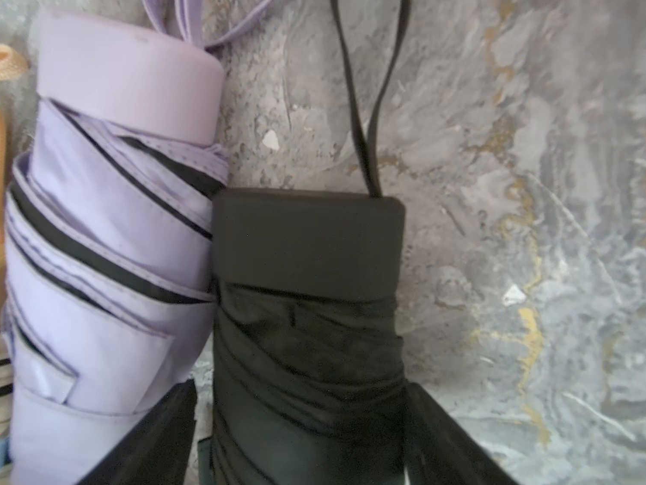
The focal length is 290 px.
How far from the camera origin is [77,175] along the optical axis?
7.5 centimetres

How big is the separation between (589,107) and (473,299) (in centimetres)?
5.5

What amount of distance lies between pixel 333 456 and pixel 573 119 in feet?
0.34

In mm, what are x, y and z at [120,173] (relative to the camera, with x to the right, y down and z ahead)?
(-57, -18, 75)

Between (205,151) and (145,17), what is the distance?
1.99 inches

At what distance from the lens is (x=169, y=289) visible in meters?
0.09

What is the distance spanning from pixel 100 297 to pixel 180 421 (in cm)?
4.1

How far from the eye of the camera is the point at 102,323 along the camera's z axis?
0.08 meters

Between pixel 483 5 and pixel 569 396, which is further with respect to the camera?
pixel 569 396

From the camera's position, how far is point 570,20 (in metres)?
0.07

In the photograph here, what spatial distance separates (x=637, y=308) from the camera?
0.09 meters

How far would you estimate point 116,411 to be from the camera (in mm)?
93

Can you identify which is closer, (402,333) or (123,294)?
(123,294)

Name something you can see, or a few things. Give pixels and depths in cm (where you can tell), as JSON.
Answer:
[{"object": "black folded umbrella", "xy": [304, 256]}, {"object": "lilac umbrella", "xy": [103, 229], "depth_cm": 7.7}]

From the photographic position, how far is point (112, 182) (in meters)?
0.07

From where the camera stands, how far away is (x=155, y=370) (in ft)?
0.30

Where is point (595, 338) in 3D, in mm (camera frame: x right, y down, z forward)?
(79, 26, 92)
